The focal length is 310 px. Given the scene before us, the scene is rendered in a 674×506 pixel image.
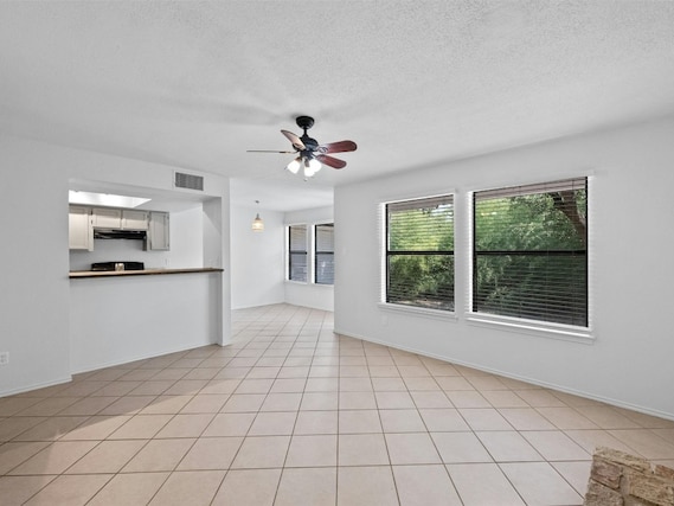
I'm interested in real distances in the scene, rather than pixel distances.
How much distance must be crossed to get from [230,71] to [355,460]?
8.69ft

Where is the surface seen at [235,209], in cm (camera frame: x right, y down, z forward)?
(-245, -106, 756)

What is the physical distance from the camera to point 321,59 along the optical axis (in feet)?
6.01

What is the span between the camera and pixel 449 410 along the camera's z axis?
2645 mm

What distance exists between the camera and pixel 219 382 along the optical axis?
3.34m

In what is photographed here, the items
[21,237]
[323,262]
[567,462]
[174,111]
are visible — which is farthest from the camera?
[323,262]

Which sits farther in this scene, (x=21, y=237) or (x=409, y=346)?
(x=409, y=346)

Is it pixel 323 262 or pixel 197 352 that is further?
pixel 323 262

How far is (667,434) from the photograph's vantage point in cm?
221

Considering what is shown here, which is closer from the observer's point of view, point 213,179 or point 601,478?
point 601,478

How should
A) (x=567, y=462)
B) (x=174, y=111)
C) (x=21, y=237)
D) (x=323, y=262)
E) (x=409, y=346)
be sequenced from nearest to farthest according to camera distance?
(x=567, y=462) < (x=174, y=111) < (x=21, y=237) < (x=409, y=346) < (x=323, y=262)

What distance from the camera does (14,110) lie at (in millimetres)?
2599

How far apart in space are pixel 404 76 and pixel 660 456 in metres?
3.08

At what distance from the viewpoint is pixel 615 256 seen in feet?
8.71

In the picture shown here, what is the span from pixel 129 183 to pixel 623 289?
5.32 metres

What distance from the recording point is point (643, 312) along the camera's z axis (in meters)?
2.52

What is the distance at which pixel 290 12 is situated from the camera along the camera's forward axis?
4.89 feet

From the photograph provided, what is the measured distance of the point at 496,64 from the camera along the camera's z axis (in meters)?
1.83

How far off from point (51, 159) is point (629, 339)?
5889mm

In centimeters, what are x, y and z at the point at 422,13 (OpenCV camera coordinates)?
(42, -116, 147)

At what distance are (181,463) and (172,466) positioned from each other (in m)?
0.05

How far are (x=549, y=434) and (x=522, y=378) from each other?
39.3 inches

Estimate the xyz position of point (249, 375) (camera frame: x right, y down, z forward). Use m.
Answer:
(-0.98, 1.38, 3.52)
